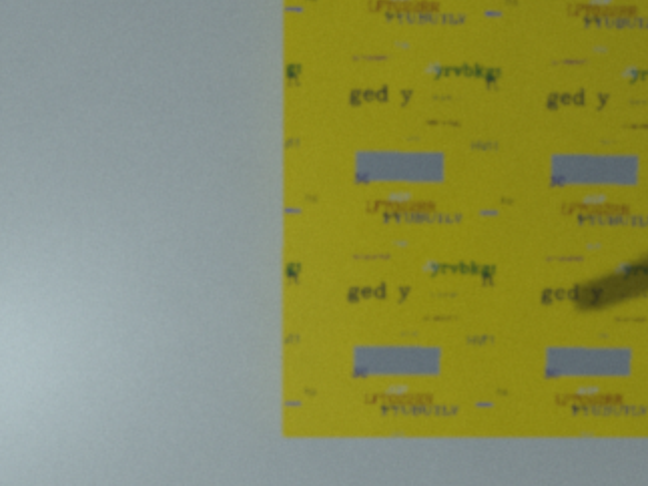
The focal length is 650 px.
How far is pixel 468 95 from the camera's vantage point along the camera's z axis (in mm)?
221

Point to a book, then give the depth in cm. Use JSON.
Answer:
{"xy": [522, 85], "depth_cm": 21.9}

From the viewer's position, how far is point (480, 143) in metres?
0.222

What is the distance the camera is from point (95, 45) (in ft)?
0.805

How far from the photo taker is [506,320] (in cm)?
22.7

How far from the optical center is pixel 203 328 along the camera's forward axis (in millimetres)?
251

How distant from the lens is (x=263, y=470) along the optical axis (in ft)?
0.834

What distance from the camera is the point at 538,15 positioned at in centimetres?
21.6
